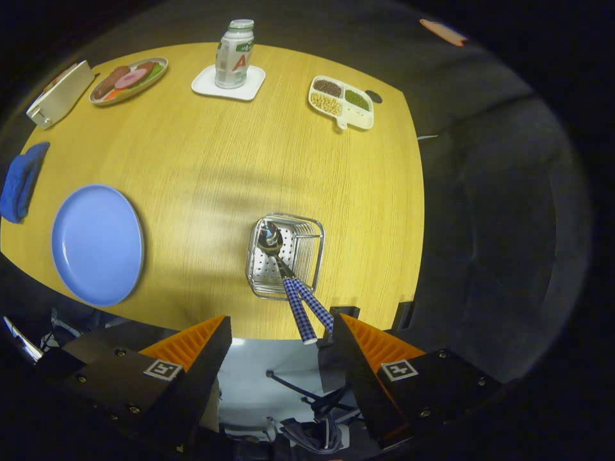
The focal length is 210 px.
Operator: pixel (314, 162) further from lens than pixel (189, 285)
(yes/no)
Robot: Yes.
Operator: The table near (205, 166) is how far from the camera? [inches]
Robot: 11.4
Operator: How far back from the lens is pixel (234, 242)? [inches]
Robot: 11.8
